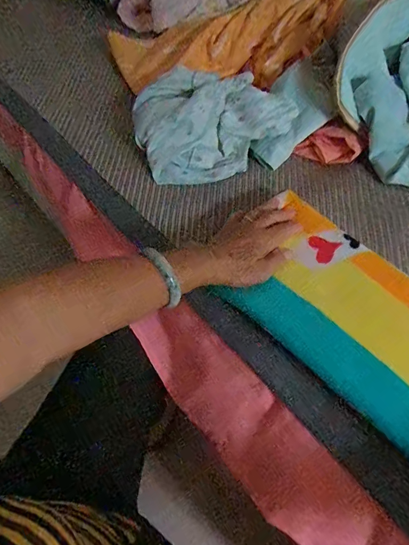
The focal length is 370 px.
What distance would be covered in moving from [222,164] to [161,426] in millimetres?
424

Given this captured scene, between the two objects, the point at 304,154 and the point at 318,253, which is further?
the point at 304,154

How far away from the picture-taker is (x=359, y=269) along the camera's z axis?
0.46 meters

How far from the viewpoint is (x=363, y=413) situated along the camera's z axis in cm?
40.0

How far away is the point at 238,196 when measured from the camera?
57.4 cm

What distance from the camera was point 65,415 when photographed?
0.53m

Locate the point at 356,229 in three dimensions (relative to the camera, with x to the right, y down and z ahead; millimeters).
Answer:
(218, -62, 538)

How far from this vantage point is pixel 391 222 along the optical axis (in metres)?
0.54

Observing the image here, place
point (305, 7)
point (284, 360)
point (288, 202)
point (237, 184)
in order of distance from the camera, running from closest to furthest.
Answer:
point (284, 360) < point (288, 202) < point (237, 184) < point (305, 7)

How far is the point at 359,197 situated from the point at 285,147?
0.14 m

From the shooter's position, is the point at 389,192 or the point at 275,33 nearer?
the point at 389,192

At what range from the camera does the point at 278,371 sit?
1.431 ft

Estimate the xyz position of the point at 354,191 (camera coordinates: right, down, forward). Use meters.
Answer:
(0.231, -0.125, 0.575)

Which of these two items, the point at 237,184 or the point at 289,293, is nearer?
the point at 289,293

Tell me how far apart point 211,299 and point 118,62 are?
1.977 ft

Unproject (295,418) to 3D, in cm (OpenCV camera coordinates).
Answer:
(10.3, 16.5, 42.1)

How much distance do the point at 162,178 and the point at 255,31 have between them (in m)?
0.36

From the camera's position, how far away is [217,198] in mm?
570

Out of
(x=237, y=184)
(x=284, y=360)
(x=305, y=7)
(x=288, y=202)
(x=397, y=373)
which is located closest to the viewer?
(x=397, y=373)

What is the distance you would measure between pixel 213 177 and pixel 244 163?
58 millimetres

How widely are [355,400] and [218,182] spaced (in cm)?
36.2

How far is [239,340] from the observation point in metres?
0.45

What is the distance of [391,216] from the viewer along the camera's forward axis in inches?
21.55
